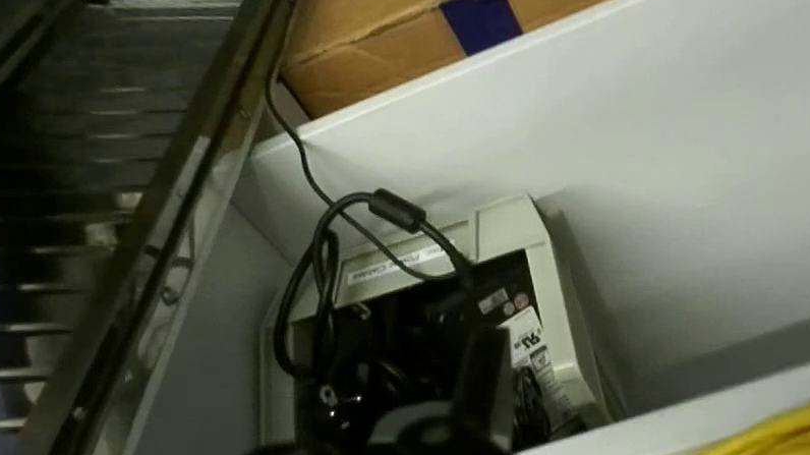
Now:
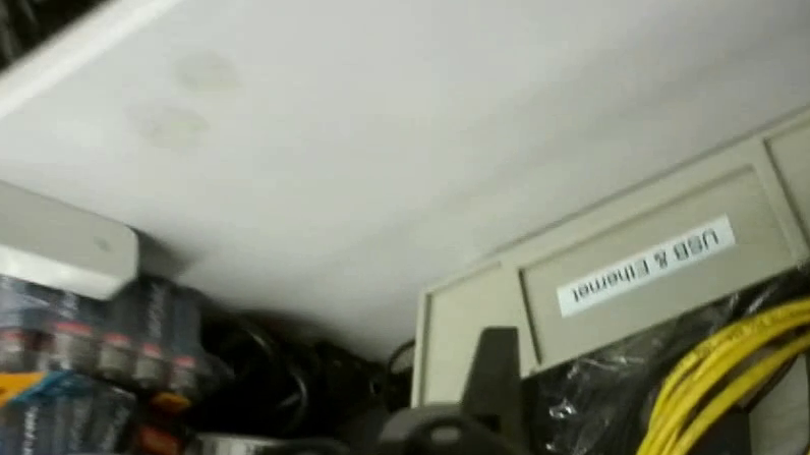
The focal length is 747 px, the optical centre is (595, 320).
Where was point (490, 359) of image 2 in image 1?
on the gripper
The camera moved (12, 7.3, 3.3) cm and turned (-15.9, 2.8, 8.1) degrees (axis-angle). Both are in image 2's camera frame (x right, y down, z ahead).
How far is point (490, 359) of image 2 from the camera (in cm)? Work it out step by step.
In image 1: it moves with the camera, so can't triangulate
Depth ≈ 14.2 cm
